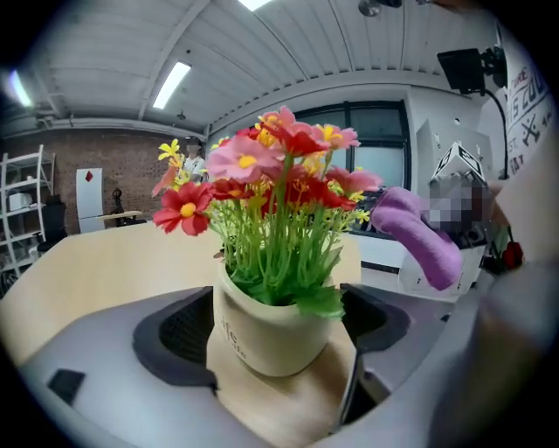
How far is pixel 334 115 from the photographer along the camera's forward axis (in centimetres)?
193.8

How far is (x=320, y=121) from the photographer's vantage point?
82.58 inches

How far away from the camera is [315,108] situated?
6.621 ft

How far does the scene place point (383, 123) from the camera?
5.107 ft

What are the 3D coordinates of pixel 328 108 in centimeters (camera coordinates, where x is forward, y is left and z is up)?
(190.5, -90.5, 212.4)

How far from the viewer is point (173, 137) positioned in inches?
103.35

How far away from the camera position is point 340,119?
6.239ft

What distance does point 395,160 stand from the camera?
157.0 cm

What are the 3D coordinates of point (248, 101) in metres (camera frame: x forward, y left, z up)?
(2.228, 0.684, 2.650)

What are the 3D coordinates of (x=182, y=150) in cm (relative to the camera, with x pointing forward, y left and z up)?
(292.1, 274.0, 203.6)

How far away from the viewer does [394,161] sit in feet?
5.188

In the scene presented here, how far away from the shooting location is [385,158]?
164.9 cm
